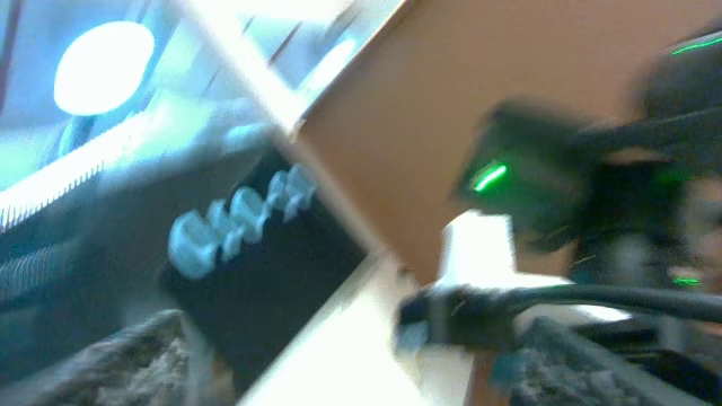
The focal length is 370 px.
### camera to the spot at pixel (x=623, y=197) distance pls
About 18.5cm.

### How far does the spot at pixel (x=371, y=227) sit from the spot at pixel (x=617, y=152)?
About 82.7cm.

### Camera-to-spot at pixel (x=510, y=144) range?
About 19.3cm.

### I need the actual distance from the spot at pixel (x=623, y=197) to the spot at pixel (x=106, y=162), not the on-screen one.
About 73.9cm.

